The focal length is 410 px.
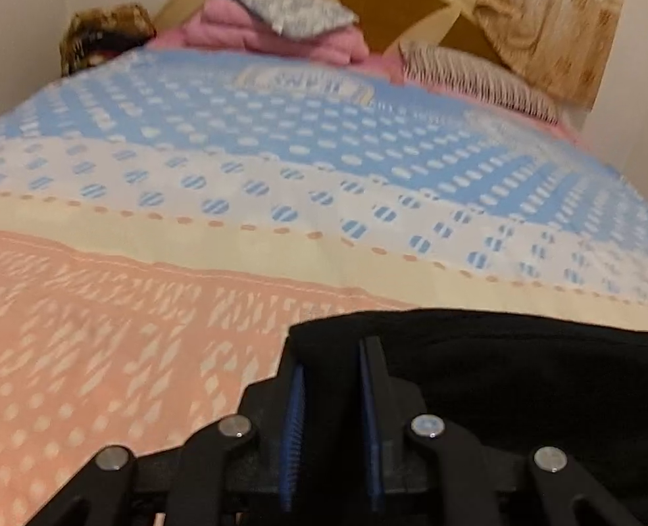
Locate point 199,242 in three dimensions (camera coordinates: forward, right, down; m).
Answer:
(0.347, -0.110, -0.018)

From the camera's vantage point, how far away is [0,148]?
0.407 metres

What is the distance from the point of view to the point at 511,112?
1264 millimetres

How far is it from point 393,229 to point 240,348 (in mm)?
227

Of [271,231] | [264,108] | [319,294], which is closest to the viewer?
[319,294]

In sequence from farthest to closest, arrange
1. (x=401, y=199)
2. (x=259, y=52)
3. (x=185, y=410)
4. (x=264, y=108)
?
1. (x=259, y=52)
2. (x=264, y=108)
3. (x=401, y=199)
4. (x=185, y=410)

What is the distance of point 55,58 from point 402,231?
1.815 meters

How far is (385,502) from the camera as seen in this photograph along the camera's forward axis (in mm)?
64

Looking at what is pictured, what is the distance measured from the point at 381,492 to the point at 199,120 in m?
0.605

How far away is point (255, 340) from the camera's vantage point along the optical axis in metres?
0.277

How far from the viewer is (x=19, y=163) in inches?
15.21

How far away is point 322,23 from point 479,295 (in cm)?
105.8

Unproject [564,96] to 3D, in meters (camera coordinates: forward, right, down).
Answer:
(1.573, 1.157, -0.795)

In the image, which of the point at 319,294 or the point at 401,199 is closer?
the point at 319,294

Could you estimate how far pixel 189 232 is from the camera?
0.356 m

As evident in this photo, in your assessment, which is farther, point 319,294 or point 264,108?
point 264,108

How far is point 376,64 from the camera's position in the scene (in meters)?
1.297

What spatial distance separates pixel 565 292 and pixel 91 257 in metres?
0.486

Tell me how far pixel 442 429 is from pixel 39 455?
0.215 meters

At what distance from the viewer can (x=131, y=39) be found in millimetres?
1199

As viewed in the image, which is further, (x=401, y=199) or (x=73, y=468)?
(x=401, y=199)

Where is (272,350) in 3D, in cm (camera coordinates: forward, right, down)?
(27.3, -3.6, 6.1)

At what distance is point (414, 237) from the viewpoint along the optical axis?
0.423 m
